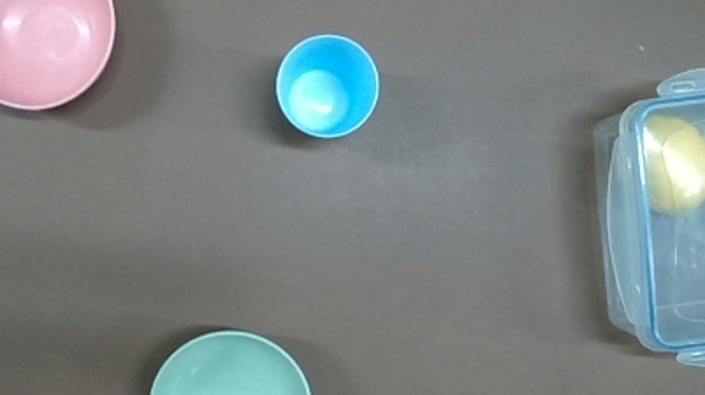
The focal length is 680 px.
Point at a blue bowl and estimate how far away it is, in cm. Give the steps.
Location: (327, 86)
Edge pixels: (276, 86), (378, 86)
Size in pixels = 378 - 276 = 102 px
True size ≈ 8.3 cm
Depth = focal length · true size / size in pixels = 680 · 8.3 / 102 = 55.3 cm
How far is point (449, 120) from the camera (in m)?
0.595
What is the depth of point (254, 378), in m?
0.606
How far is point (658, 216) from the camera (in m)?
0.564
